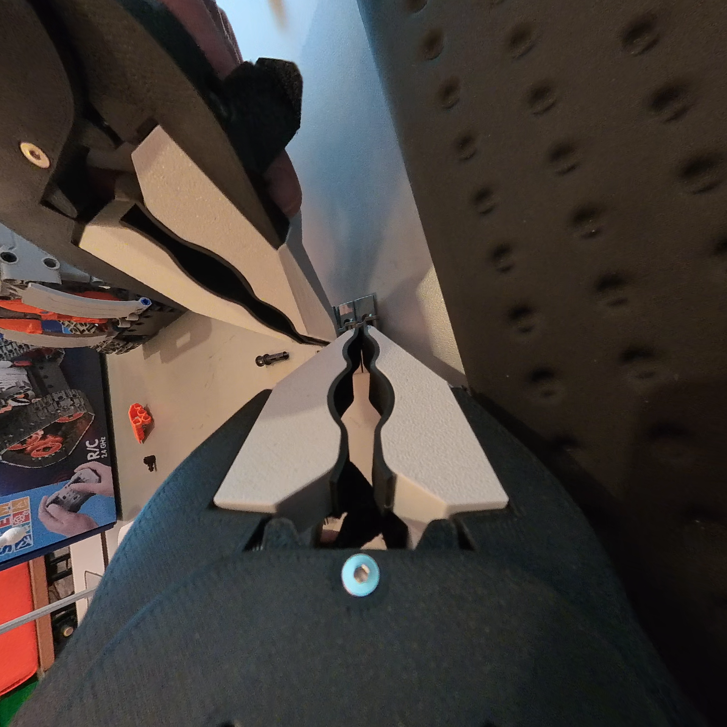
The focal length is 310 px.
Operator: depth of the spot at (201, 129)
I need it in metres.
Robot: About 0.075 metres.
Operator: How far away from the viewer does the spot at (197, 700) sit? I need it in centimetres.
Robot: Depth: 3.8 centimetres.
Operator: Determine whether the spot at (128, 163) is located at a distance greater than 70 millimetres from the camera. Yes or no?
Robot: Yes.
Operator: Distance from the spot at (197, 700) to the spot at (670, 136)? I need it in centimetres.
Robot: I get 15.0 centimetres.
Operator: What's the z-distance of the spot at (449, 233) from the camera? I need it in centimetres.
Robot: Its depth is about 11.6 centimetres.
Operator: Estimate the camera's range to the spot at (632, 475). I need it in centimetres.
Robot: Somewhere near 8.6 centimetres.
